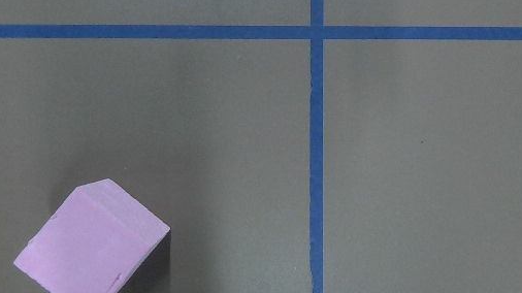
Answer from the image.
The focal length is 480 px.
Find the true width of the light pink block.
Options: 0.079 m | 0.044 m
0.079 m
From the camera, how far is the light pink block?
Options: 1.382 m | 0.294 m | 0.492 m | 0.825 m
0.294 m
